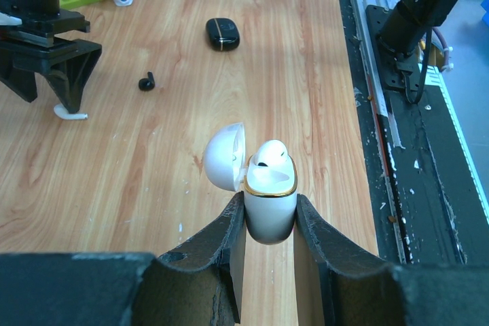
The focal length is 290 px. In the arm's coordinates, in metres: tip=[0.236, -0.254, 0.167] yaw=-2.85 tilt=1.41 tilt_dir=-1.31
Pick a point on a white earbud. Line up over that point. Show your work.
White earbud: at (272, 155)
Spot straight below the gripper: (271, 199)
Error right in the picture ≈ -0.002 m
Error up in the picture ≈ 0.014 m
Picture right, in the arm's axes = (cos(yaw), sin(yaw)) = (cos(-2.85), sin(-2.85)) = (-0.958, -0.287)
Picture up, in the arm's axes = (-sin(yaw), cos(yaw)) = (0.287, -0.958)
Move = error right * picture right + error up * picture up = -0.002 * (-0.958, -0.287) + 0.014 * (0.287, -0.958) = (0.006, -0.013) m
Target = tip + move = (0.236, -0.254) + (0.006, -0.013) = (0.242, -0.267) m
Distance to move = sqrt(0.006^2 + (-0.013)^2) = 0.014 m
Lined up before the move (within 0.02 m)? 0.014 < 0.02, so yes
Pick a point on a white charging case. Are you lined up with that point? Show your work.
White charging case: at (269, 181)
Spot straight below the gripper: (271, 199)
Error right in the picture ≈ -0.005 m
Error up in the picture ≈ -0.005 m (measured in the arm's xy plane; from this camera angle, the point appears above the landing spot)
Picture right, in the arm's axes = (cos(yaw), sin(yaw)) = (cos(-2.85), sin(-2.85)) = (-0.958, -0.287)
Picture up, in the arm's axes = (-sin(yaw), cos(yaw)) = (0.287, -0.958)
Move = error right * picture right + error up * picture up = -0.005 * (-0.958, -0.287) + (-0.005) * (0.287, -0.958) = (0.003, 0.006) m
Target = tip + move = (0.236, -0.254) + (0.003, 0.006) = (0.239, -0.248) m
Distance to move = sqrt(0.003^2 + 0.006^2) = 0.007 m
Lined up (within 0.02 m)? 0.007 < 0.02, so yes
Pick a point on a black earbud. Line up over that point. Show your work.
Black earbud: at (147, 81)
Spot straight below the gripper: (271, 199)
Error right in the picture ≈ -0.130 m
Error up in the picture ≈ 0.201 m
Picture right, in the arm's axes = (cos(yaw), sin(yaw)) = (cos(-2.85), sin(-2.85)) = (-0.958, -0.287)
Picture up, in the arm's axes = (-sin(yaw), cos(yaw)) = (0.287, -0.958)
Move = error right * picture right + error up * picture up = -0.130 * (-0.958, -0.287) + 0.201 * (0.287, -0.958) = (0.182, -0.155) m
Target = tip + move = (0.236, -0.254) + (0.182, -0.155) = (0.418, -0.409) m
Distance to move = sqrt(0.182^2 + (-0.155)^2) = 0.239 m
Lined up before the move (within 0.02 m)? 0.239 >= 0.02, so no
